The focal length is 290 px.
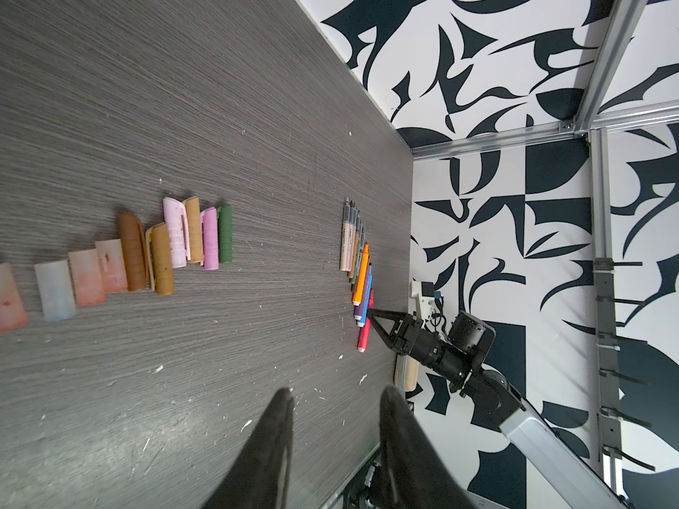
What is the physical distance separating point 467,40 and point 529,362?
0.714 m

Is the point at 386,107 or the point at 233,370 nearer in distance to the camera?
the point at 233,370

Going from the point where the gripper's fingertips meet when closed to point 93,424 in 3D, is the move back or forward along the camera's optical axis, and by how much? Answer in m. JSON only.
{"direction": "forward", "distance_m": 0.119}

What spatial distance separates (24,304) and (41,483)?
112mm

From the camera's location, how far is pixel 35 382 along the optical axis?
188 millimetres

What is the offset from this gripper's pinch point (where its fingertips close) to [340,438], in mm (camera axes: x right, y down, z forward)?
(5, 261, 429)

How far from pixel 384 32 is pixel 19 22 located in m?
0.489

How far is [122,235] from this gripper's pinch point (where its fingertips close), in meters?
0.214

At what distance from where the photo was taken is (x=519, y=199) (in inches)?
30.95

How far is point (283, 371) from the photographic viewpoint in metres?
0.392

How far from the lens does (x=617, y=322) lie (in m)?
0.657

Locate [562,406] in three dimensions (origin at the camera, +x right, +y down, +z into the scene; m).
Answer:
(0.536, 0.343, 0.709)

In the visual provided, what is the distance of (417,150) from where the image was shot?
0.911m

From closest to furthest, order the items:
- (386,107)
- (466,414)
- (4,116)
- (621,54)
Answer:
(4,116)
(621,54)
(386,107)
(466,414)

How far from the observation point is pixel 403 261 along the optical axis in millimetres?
813

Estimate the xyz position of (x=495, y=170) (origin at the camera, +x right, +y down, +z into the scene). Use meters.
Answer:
(0.449, -0.229, 0.822)

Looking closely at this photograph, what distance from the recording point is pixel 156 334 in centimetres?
25.0

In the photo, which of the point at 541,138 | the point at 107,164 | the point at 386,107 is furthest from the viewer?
the point at 541,138

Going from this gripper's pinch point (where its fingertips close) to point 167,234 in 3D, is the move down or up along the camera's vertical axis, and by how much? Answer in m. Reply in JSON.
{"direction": "up", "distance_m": 0.064}

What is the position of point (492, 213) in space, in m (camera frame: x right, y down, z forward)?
(0.436, -0.111, 0.817)

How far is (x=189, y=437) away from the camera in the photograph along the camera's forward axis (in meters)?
0.279

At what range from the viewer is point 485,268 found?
81.4 cm

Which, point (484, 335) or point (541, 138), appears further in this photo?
point (541, 138)

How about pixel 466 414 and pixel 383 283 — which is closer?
pixel 383 283

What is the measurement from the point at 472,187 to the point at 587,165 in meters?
0.262

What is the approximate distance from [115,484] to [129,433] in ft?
0.112

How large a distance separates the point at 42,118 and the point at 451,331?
1.906 feet
